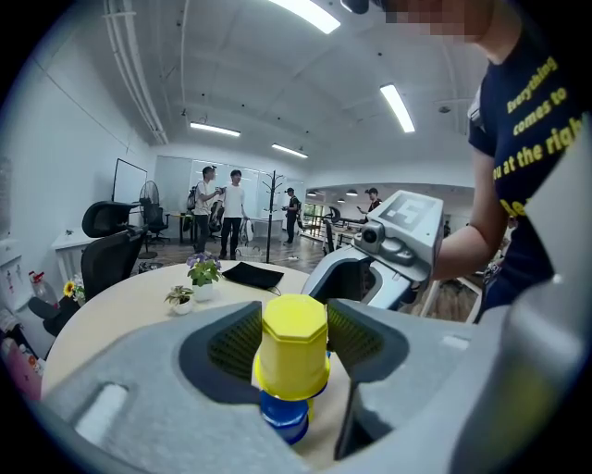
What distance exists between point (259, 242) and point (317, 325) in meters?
4.334

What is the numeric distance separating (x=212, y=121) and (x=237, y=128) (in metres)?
0.778

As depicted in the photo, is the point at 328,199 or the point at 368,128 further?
the point at 328,199

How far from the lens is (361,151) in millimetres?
3591

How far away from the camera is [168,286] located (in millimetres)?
407

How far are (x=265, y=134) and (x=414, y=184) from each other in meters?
4.622

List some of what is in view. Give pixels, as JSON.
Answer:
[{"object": "blue cup", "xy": [284, 415]}]

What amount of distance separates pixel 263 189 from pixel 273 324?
495.1cm

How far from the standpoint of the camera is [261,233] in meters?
4.704

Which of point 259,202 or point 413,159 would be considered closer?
point 413,159

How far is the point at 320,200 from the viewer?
5.691 meters

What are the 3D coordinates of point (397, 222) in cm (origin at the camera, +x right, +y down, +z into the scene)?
(11.2, -1.1, 13.3)

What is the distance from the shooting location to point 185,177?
3352 mm

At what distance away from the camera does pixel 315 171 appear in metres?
5.274

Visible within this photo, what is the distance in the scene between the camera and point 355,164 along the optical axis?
12.494 feet

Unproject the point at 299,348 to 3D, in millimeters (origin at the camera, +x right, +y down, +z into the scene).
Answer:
(3, 72, 72)

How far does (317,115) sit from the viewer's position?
312.7 centimetres

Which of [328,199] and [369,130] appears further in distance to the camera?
[328,199]
